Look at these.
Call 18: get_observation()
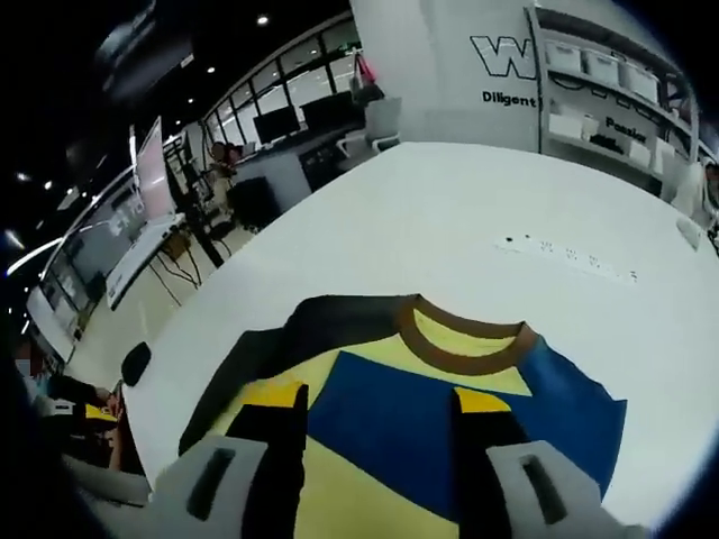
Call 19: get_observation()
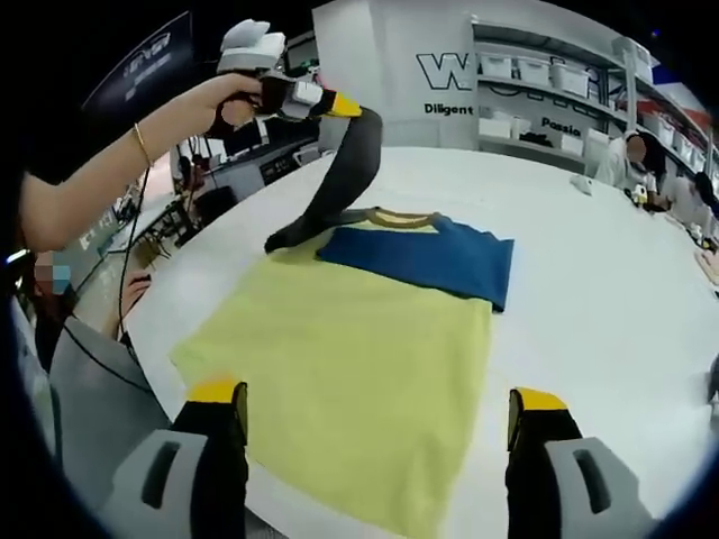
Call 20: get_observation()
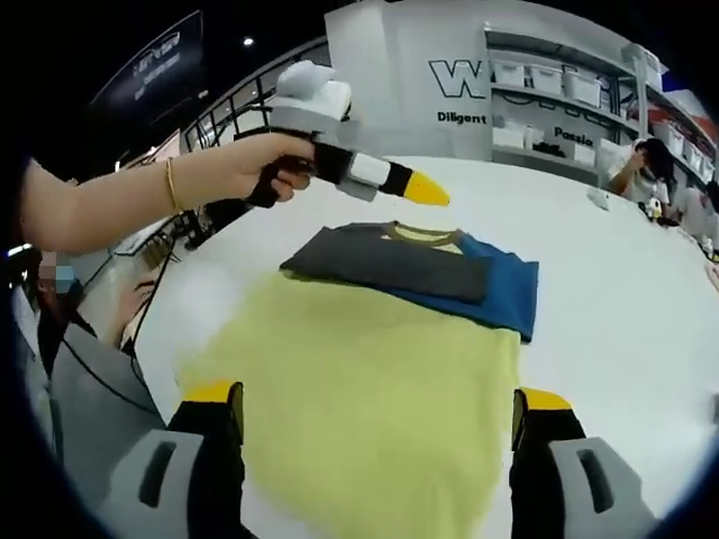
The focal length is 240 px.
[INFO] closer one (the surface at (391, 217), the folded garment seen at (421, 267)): the folded garment seen at (421, 267)
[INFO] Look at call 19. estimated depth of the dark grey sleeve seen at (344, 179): 246 millimetres
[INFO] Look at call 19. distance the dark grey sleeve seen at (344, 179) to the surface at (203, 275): 340 millimetres
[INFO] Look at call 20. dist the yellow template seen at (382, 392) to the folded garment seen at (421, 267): 180 millimetres
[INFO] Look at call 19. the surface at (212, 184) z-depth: 2125 millimetres
